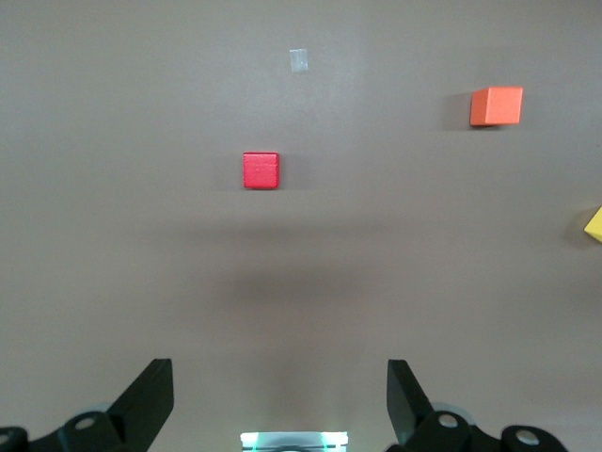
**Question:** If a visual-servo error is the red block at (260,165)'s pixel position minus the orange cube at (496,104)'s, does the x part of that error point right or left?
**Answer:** left

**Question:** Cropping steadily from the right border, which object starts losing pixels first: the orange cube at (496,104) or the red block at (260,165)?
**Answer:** the orange cube

